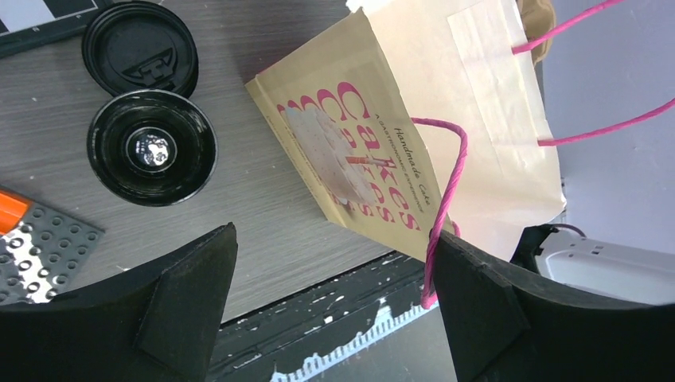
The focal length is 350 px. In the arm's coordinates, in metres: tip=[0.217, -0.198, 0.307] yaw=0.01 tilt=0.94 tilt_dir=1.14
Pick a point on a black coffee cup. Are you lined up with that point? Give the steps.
Black coffee cup: at (150, 139)
Going straight down, the gripper lands at: (208, 196)
Error right in the image: about -0.060 m
Error up in the image: about 0.060 m
Image right, in the arm's axes = (cos(yaw), sin(yaw)) = (cos(0.01), sin(0.01)) = (1.000, 0.010)
Image up, in the arm's axes = (-sin(yaw), cos(yaw)) = (-0.010, 1.000)
Move = error right * image right + error up * image up = -0.060 * (1.000, 0.010) + 0.060 * (-0.010, 1.000) = (-0.061, 0.059) m
New position = tip + move = (0.217, -0.198) + (-0.061, 0.059) = (0.156, -0.139) m
Distance to move = sqrt((-0.061)^2 + 0.059^2) = 0.085 m
Lined up (within 0.02 m)? 0.085 >= 0.02, so no
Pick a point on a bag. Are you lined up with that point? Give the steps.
Bag: at (415, 59)
Going straight down, the gripper lands at: (208, 196)
Error right in the image: about 0.140 m
Error up in the image: about 0.127 m
Image right, in the arm's axes = (cos(yaw), sin(yaw)) = (cos(0.01), sin(0.01)) = (1.000, 0.010)
Image up, in the arm's axes = (-sin(yaw), cos(yaw)) = (-0.010, 1.000)
Move = error right * image right + error up * image up = 0.140 * (1.000, 0.010) + 0.127 * (-0.010, 1.000) = (0.139, 0.128) m
New position = tip + move = (0.217, -0.198) + (0.139, 0.128) = (0.356, -0.070) m
Distance to move = sqrt(0.139^2 + 0.128^2) = 0.189 m
Lined up (within 0.02 m)? 0.189 >= 0.02, so no
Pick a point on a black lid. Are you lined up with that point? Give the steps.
Black lid: at (139, 49)
Going straight down, the gripper lands at: (208, 196)
Error right in the image: about -0.069 m
Error up in the image: about 0.142 m
Image right, in the arm's axes = (cos(yaw), sin(yaw)) = (cos(0.01), sin(0.01)) = (1.000, 0.010)
Image up, in the arm's axes = (-sin(yaw), cos(yaw)) = (-0.010, 1.000)
Move = error right * image right + error up * image up = -0.069 * (1.000, 0.010) + 0.142 * (-0.010, 1.000) = (-0.070, 0.141) m
New position = tip + move = (0.217, -0.198) + (-0.070, 0.141) = (0.147, -0.057) m
Distance to move = sqrt((-0.070)^2 + 0.141^2) = 0.157 m
Lined up (within 0.02 m)? 0.157 >= 0.02, so no
